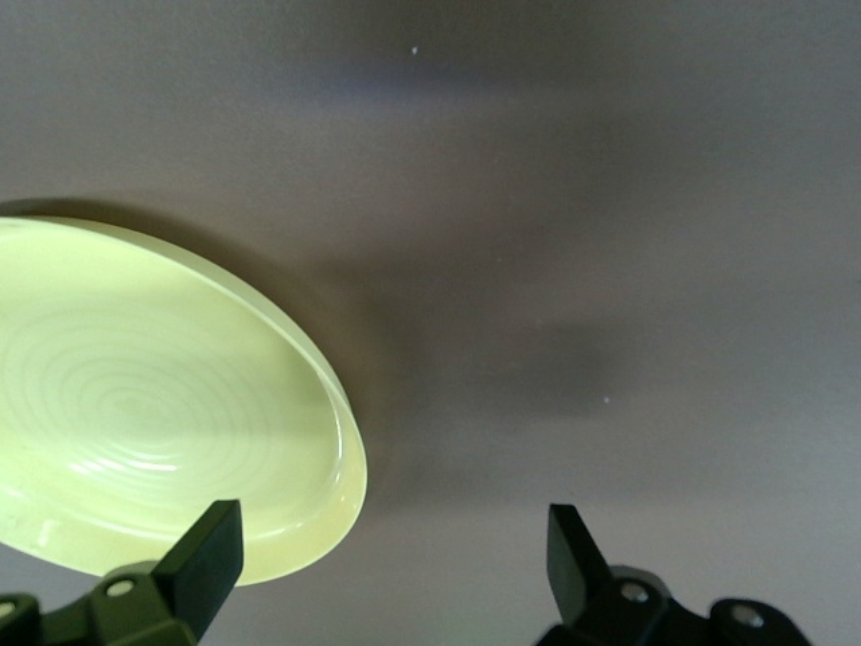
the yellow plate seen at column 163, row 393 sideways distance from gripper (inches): 4 left
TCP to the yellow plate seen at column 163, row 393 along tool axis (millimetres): 37
